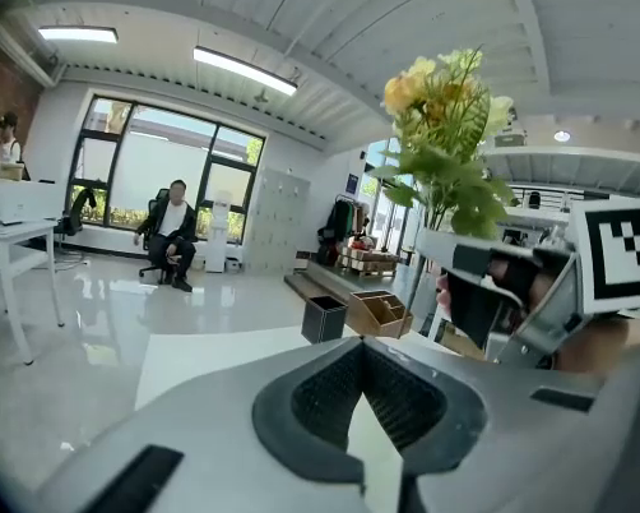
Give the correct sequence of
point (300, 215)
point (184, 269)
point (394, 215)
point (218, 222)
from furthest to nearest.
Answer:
point (394, 215), point (300, 215), point (218, 222), point (184, 269)

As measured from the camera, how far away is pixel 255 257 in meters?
3.27

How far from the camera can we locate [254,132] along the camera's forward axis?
319.6cm

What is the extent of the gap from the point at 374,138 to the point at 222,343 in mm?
3114

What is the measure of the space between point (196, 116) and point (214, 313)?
3268mm

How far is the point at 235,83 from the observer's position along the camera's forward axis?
2.15 metres

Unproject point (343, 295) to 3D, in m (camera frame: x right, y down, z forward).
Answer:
(0.317, 0.542, 2.628)

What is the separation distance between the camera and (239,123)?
2901 millimetres

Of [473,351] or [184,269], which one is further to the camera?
[184,269]

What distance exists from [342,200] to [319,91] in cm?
211.5

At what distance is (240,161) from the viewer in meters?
3.34

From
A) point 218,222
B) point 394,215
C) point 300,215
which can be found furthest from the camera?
point 394,215

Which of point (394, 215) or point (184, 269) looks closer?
point (184, 269)

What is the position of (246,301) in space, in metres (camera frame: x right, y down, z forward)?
(-0.911, 0.558, 2.354)

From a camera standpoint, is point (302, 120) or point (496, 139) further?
point (302, 120)

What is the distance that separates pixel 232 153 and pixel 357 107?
2360mm

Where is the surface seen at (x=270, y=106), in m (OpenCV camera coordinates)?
(-0.916, -2.463, 2.715)

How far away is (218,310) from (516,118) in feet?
10.73

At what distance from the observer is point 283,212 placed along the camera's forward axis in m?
3.31

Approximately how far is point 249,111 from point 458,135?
12.704 feet

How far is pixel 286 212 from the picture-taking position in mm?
3332

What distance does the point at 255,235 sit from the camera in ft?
10.48

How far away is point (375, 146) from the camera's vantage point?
14.577 feet
